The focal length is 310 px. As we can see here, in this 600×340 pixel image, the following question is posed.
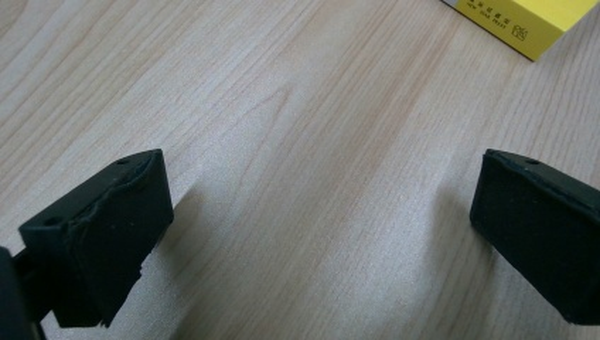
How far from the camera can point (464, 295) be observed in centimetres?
8.7

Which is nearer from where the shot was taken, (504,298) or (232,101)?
(504,298)

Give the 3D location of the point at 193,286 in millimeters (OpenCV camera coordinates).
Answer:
(-31, 33, 88)

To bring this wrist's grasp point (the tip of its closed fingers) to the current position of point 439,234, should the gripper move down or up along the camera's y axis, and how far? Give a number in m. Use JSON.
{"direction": "down", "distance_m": 0.018}

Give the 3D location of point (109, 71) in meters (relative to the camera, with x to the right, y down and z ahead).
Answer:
(-0.072, -0.037, 0.116)

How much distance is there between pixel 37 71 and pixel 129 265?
99 mm

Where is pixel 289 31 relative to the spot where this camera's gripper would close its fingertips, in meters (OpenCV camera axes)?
(-0.014, -0.058, 0.013)

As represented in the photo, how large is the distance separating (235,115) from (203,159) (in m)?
0.020

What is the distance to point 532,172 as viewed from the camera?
0.068 meters

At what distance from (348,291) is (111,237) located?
6.2cm

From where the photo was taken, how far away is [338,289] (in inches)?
3.45

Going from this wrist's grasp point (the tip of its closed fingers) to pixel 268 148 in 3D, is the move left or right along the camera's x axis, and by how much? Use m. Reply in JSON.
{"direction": "left", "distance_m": 0.021}

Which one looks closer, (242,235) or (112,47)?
(242,235)

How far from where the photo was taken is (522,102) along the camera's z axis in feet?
0.368

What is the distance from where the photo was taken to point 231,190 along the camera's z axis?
0.324ft

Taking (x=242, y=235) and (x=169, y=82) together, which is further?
(x=169, y=82)

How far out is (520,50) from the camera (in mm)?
120

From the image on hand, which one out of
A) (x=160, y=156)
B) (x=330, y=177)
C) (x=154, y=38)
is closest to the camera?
(x=160, y=156)

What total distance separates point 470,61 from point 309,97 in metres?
0.066

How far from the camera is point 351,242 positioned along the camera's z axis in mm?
93

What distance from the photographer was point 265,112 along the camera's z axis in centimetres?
11.0

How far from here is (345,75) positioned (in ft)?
0.381

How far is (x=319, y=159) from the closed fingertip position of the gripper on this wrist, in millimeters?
11

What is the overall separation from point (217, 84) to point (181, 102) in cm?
1.4

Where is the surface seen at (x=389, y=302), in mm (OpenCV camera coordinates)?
(25, 37, 86)

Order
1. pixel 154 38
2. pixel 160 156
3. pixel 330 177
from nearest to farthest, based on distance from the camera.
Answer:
pixel 160 156 → pixel 330 177 → pixel 154 38

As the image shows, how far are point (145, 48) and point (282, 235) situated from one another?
0.092 meters
